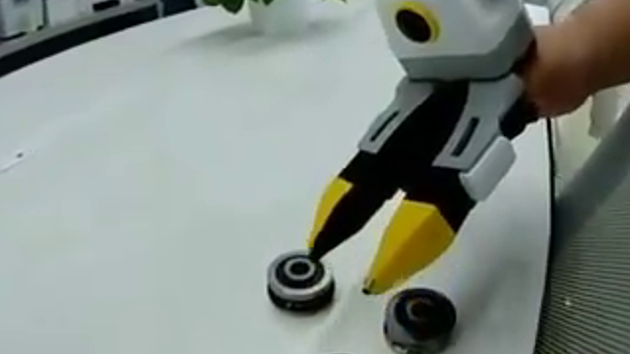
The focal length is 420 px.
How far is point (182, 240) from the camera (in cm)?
30.9
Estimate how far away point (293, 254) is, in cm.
26.7
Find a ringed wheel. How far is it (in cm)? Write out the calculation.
Location: (299, 279)
Endpoints: (267, 281), (332, 281)
Size in pixels = 332 − 267 = 65 px
Real size ≈ 4.0 cm
Depth = focal length × real size / size in pixels = 420 × 4.0 / 65 = 25.8 cm
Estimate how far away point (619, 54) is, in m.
0.233
